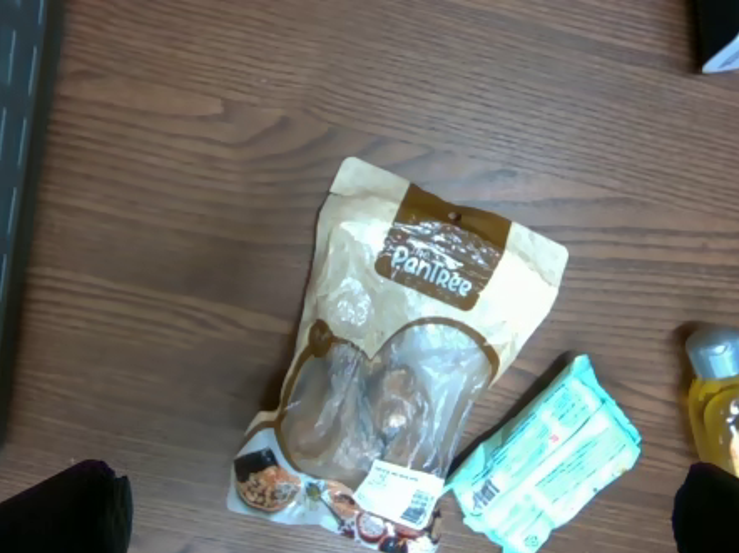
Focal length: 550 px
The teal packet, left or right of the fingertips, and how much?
right 3.8 inches
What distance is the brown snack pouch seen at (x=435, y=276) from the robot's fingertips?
9.6 inches
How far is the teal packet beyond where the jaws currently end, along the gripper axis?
7.5 inches
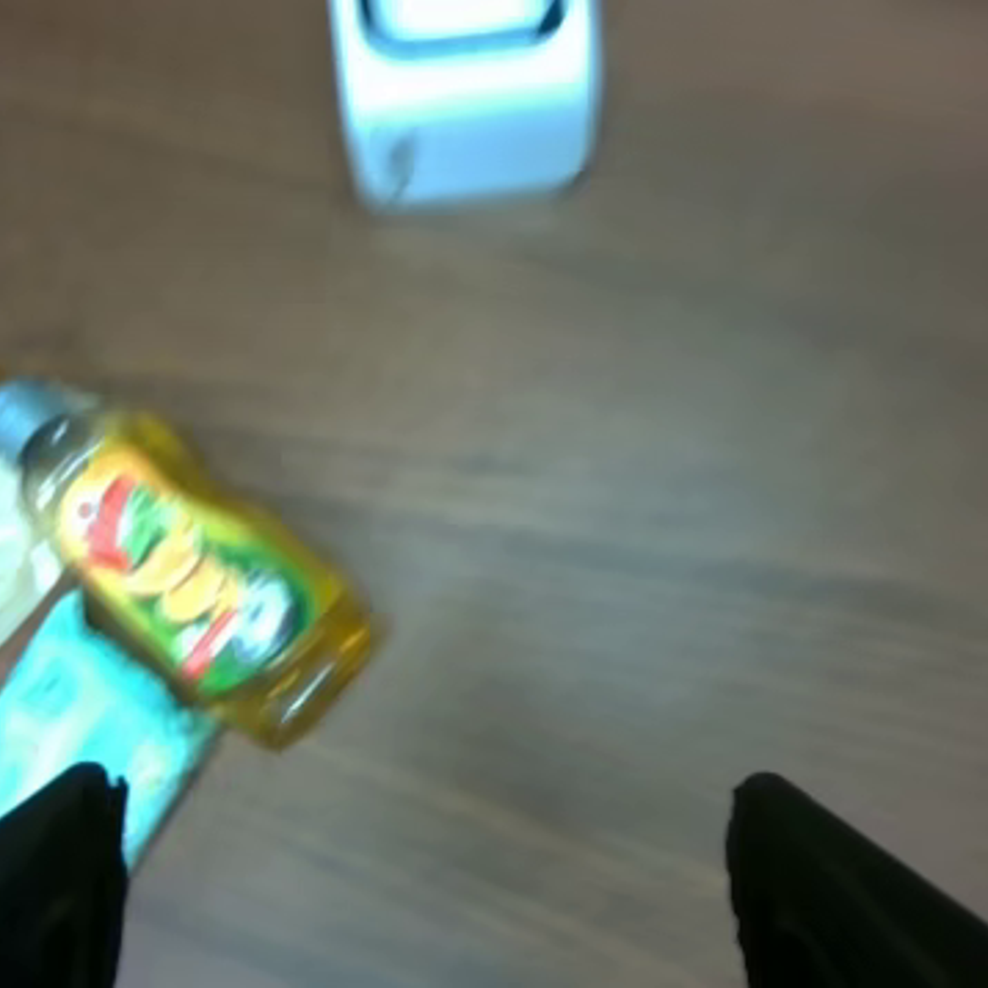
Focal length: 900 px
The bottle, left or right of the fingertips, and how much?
left 2.8 inches
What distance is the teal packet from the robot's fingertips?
9.6 inches
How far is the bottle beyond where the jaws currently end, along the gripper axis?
6.7 inches
